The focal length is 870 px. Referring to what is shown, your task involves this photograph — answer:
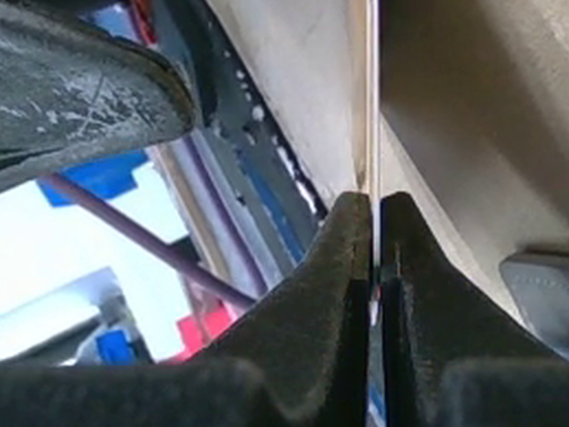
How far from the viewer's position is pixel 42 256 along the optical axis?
9.771 feet

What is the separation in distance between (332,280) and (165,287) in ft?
8.456

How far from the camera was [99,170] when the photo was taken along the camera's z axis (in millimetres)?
950

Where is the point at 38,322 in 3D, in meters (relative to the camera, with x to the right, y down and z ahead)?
(-0.795, 0.346, 2.979)

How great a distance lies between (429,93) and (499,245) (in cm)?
3.3

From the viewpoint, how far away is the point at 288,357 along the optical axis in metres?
0.080

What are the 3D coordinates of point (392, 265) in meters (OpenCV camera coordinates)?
(0.013, 0.006, 0.107)

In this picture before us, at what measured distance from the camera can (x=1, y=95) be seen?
129 mm

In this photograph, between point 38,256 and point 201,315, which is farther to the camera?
point 38,256

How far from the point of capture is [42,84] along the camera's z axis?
12.5 cm

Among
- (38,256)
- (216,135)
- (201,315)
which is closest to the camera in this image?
(216,135)

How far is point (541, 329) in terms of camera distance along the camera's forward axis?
0.155 meters

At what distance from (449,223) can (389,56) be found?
40mm

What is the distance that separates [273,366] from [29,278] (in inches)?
118.96

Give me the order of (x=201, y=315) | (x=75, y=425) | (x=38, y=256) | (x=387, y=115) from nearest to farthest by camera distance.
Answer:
1. (x=75, y=425)
2. (x=387, y=115)
3. (x=201, y=315)
4. (x=38, y=256)

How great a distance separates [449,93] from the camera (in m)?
0.155

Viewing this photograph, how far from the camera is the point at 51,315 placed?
2.978 metres

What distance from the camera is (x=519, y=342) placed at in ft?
0.271

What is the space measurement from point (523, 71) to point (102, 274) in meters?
2.902

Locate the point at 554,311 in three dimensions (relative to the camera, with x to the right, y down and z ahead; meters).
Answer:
(0.046, 0.017, 0.145)

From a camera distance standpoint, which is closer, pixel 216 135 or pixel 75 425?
pixel 75 425
